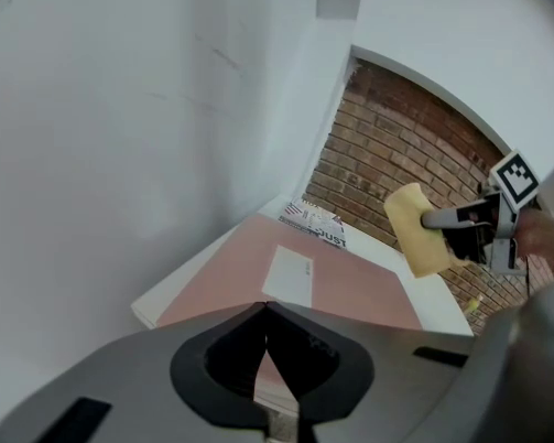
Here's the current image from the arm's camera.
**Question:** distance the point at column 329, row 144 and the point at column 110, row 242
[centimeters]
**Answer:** 83.0

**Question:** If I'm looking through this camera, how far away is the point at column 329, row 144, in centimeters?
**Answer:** 72.4

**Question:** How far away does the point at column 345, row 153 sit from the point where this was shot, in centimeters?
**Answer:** 71.7

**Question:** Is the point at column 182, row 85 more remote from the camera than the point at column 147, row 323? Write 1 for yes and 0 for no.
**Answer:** 1

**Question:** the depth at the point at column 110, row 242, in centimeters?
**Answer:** 17.2

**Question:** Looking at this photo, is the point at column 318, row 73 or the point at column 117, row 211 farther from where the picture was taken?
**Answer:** point at column 318, row 73

